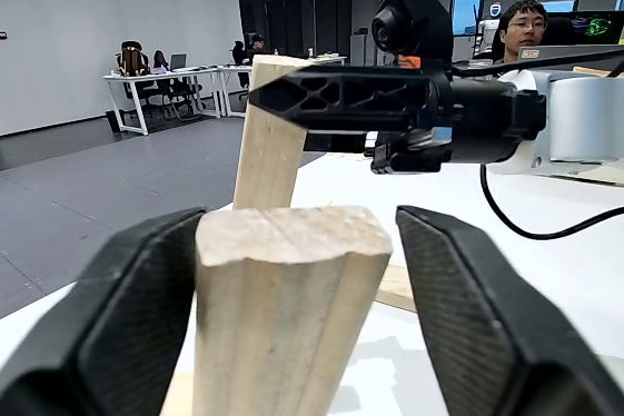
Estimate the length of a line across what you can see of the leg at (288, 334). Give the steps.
Physical size ≈ 4.3 cm
Edges: (197, 333), (356, 336)
Size in the image = √((356 − 197)² + (336 − 333)²) = 159 px
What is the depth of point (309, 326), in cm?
8.6
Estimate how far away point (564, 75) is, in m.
0.194
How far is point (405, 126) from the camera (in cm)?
17.1
